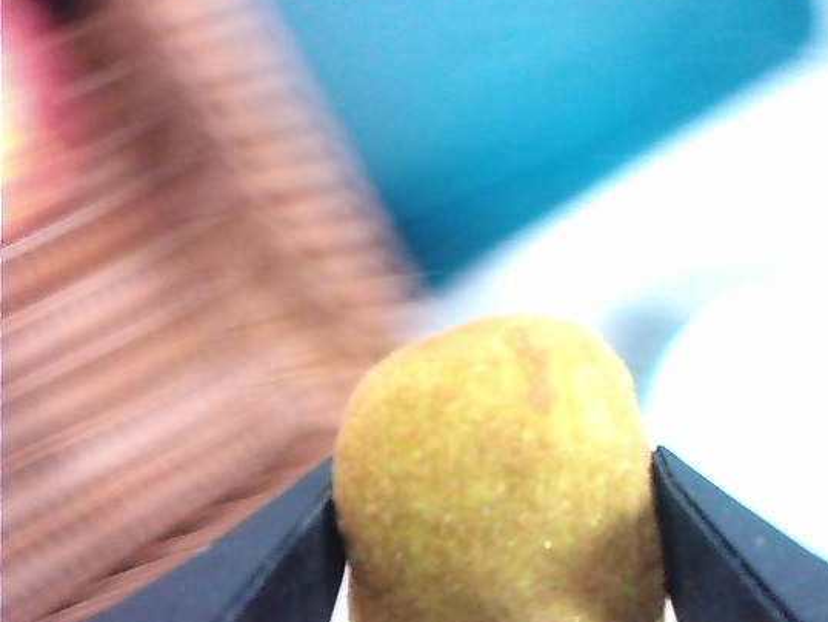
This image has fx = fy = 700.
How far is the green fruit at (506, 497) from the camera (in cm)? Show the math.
Physical size ≈ 4.7 cm
Edges: (339, 513), (652, 485)
Size in pixels = √((652 − 339)² + (513 − 485)²) = 314 px
Depth = focal length × physical size ÷ size in pixels = 700 × 4.7 ÷ 314 = 10.5 cm
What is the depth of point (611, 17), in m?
0.32
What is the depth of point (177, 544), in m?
0.23
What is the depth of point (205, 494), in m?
0.24
